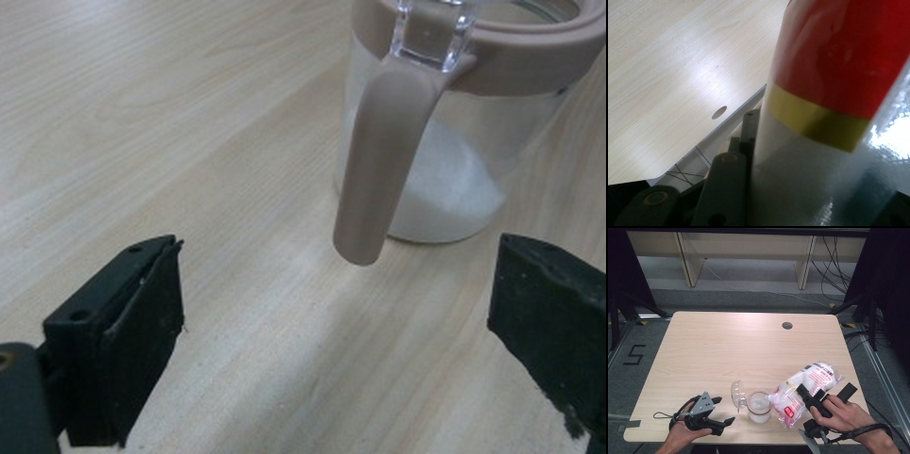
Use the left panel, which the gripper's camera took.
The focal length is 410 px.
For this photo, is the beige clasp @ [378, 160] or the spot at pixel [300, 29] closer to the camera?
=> Pretty sure it's the beige clasp @ [378, 160].
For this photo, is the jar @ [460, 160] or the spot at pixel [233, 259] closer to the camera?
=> Pretty sure it's the jar @ [460, 160].
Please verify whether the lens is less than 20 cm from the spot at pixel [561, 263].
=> yes
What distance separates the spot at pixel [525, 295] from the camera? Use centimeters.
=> It's about 8.5 cm away.
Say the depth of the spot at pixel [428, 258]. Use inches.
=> About 6.9 in.
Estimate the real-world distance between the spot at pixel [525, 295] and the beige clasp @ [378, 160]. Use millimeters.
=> Roughly 49 mm in a straight line.
